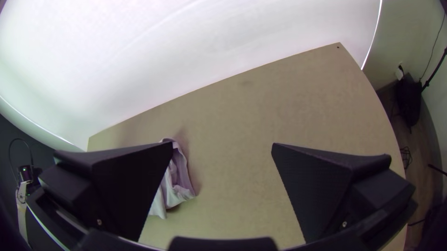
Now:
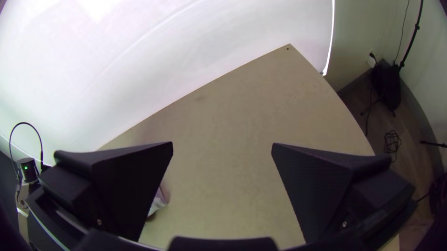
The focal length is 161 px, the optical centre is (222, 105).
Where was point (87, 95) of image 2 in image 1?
[112, 66]
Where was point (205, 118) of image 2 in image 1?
[250, 106]
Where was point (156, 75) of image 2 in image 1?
[197, 51]
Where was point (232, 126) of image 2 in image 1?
[281, 118]
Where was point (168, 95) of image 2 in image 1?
[206, 75]
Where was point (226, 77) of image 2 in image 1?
[275, 65]
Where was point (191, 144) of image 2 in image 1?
[232, 132]
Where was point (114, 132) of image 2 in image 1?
[137, 109]
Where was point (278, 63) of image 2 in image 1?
[329, 60]
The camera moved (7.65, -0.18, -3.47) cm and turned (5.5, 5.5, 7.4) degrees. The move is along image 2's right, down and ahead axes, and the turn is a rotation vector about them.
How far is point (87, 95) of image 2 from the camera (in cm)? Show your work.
Same point in image 1: (112, 66)
Lens distortion: too large to triangulate
Depth ≈ 37.5 cm
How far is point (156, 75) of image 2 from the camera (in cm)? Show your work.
Same point in image 1: (197, 51)
Lens distortion: too large to triangulate
Depth ≈ 43.3 cm
